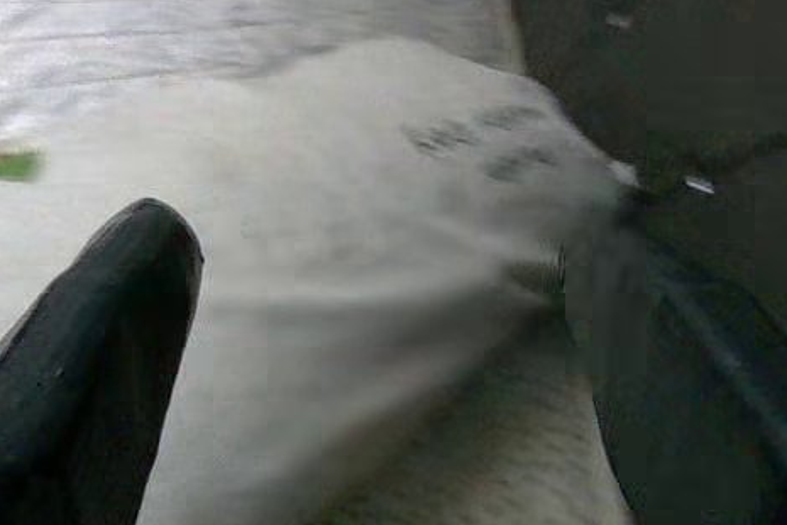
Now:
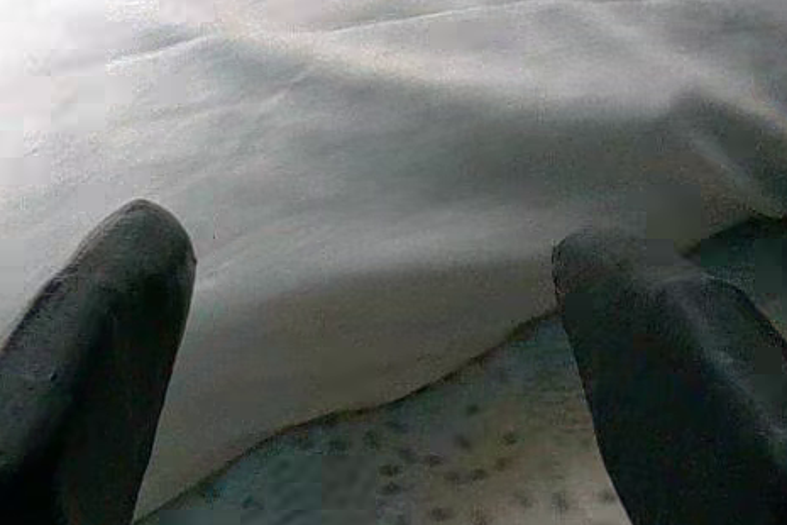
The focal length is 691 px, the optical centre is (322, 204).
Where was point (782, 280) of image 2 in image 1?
[566, 334]
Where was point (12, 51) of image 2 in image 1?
hidden
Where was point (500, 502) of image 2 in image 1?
out of view
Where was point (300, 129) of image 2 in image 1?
[303, 341]
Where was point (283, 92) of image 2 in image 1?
[289, 320]
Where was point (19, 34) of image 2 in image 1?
hidden
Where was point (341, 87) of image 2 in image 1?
[319, 309]
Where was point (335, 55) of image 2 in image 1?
[311, 289]
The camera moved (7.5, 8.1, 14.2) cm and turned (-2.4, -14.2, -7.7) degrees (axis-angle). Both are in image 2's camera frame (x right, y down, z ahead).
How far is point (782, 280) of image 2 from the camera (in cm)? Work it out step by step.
Same point in image 1: (566, 334)
Lens distortion: small
With the camera's turn undone = (566, 334) rotated by (2.4, 14.2, 7.7) degrees = (757, 366)
Parallax in y = 366 - 280 = 86 px
Pixels from centre = 366 - 204 = 162 px
Depth = (focal length * move down - pixels from centre * move ahead) / parallax = (691 * 8.1 - 162 * 14.2) / 86 = (5597.1 - 2300.4) / 86 = 3296.7 / 86 = 38.3 cm
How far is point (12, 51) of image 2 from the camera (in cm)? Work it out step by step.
Same point in image 1: hidden, so can't triangulate
Estimated depth ≈ 20.1 cm
